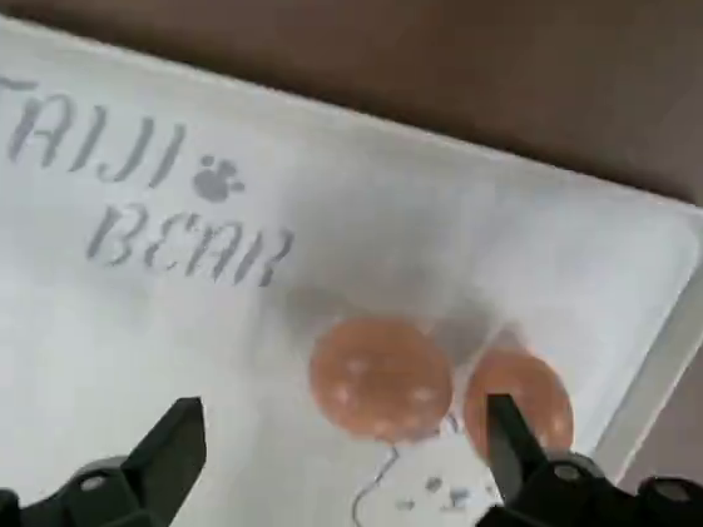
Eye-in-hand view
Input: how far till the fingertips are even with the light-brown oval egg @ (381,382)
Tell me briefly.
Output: The axial distance from the jaws to the light-brown oval egg @ (381,382) is 0.3 in.
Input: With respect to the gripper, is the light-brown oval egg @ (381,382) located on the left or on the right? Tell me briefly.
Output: Horizontally, the light-brown oval egg @ (381,382) is offset from the gripper to the right.
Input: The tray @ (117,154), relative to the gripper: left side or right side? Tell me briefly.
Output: With the gripper as reference, the tray @ (117,154) sits to the left.
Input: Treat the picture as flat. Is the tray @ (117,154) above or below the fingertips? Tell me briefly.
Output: The tray @ (117,154) appears above the fingertips in the picture.
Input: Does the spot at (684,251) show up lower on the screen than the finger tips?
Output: No.
